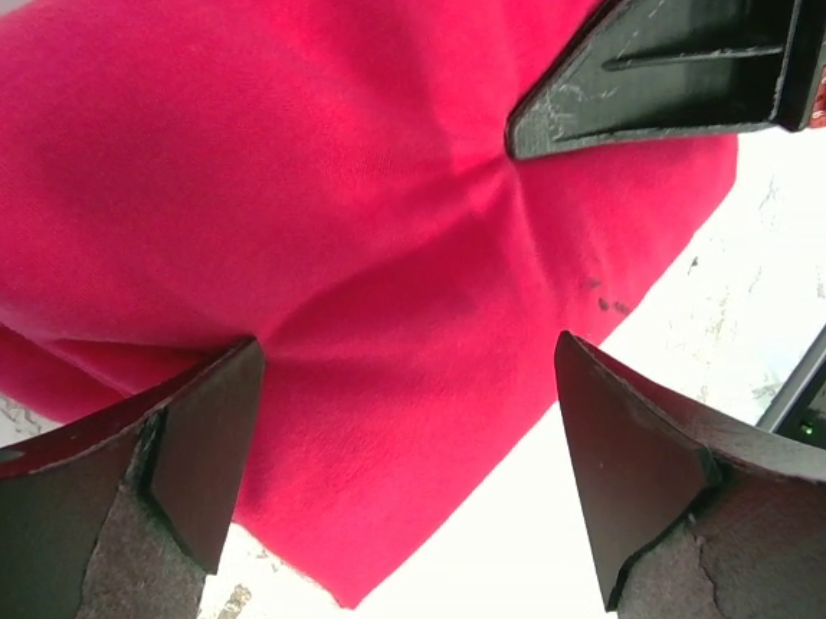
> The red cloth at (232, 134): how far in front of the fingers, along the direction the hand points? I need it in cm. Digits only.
2.0
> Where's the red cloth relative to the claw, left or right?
left
